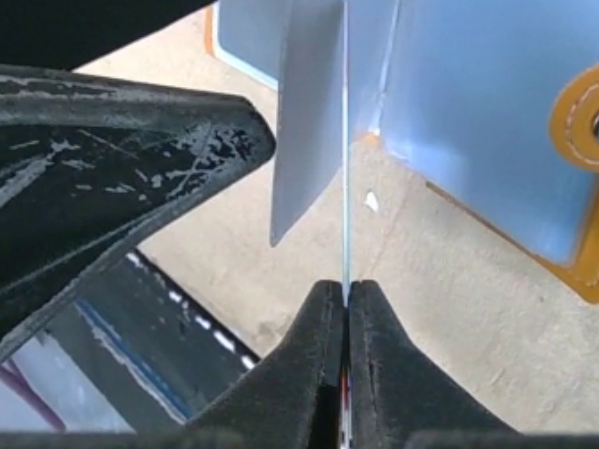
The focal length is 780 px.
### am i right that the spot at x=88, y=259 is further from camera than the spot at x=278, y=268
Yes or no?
no

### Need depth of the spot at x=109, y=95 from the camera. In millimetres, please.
117

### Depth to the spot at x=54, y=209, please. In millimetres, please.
127

